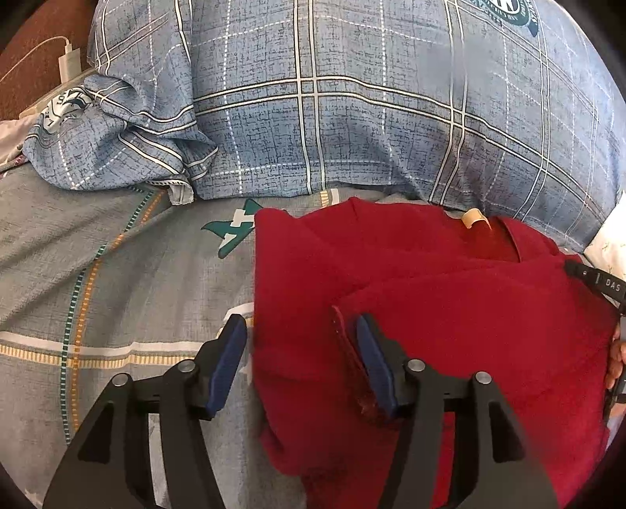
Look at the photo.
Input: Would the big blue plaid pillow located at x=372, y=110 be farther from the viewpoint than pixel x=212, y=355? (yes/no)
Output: Yes.
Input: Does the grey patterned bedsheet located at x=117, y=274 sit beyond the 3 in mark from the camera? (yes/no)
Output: Yes.
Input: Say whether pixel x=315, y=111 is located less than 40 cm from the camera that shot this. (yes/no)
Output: Yes.
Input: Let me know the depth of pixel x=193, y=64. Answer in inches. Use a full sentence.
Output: In camera coordinates, pixel x=193, y=64 has a depth of 6.6 in.
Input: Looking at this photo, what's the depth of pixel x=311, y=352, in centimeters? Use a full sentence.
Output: Looking through the camera, pixel x=311, y=352 is about 10.8 cm away.
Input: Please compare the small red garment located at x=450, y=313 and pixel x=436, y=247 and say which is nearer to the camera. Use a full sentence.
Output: Weighing the small red garment located at x=450, y=313 against pixel x=436, y=247 for camera distance, the nearer is the small red garment located at x=450, y=313.
